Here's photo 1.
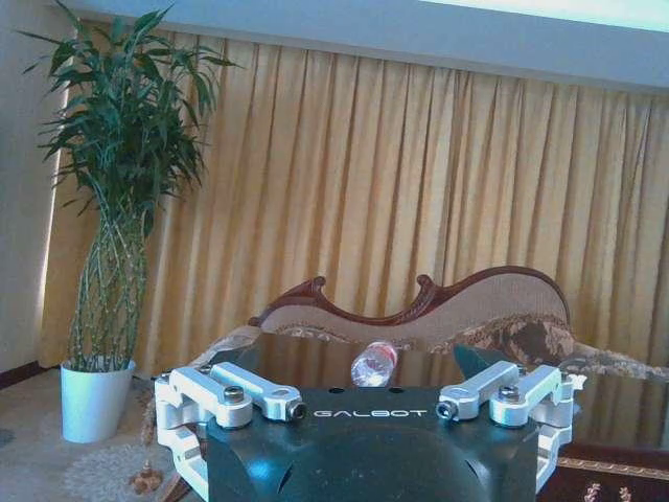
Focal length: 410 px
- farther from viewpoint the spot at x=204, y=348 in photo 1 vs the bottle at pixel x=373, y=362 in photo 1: The spot at x=204, y=348 in photo 1.
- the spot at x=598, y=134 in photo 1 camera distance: 2.8 meters.
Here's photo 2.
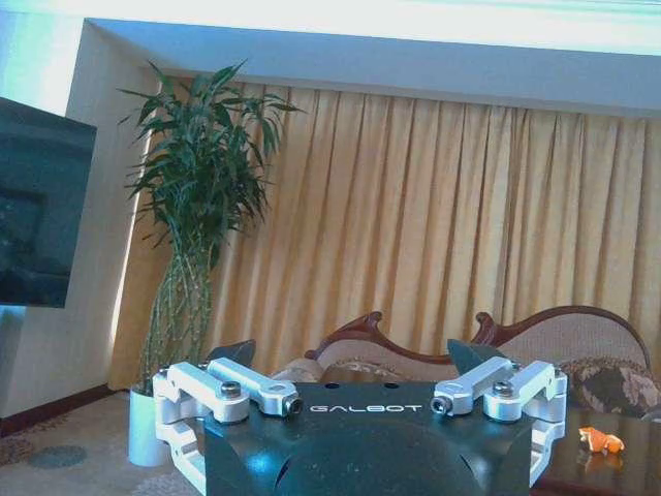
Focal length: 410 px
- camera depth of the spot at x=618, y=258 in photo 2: 2.6 meters.
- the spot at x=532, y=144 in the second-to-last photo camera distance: 2.8 meters.
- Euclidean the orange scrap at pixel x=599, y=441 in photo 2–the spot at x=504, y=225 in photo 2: 2.1 meters.
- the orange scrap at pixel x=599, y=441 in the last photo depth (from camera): 0.7 meters.
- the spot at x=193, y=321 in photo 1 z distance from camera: 2.7 meters.
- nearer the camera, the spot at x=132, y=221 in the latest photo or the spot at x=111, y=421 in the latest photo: The spot at x=111, y=421 in the latest photo.
